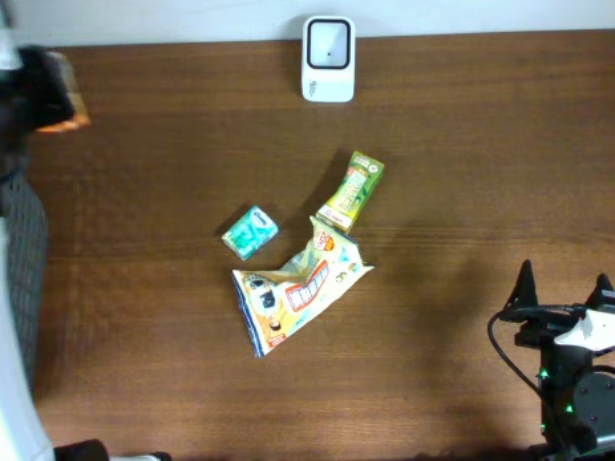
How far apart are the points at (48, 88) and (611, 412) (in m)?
0.60
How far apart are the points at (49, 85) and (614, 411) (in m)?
0.61
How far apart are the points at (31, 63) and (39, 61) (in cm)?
0.7
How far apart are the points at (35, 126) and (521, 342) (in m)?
0.58
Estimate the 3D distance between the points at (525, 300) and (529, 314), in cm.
1.6
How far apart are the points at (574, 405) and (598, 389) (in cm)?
3.0
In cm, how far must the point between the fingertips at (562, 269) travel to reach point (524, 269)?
5.4
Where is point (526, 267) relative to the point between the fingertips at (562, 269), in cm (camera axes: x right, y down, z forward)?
-5.1, -0.3, -1.9
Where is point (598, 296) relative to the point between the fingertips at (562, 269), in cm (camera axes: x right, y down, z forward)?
4.4, 3.5, -0.3
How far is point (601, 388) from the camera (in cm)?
60.1
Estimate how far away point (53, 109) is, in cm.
53.9
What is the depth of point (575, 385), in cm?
60.3
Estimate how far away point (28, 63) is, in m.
0.52
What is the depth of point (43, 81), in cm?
52.7
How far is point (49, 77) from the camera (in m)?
0.53
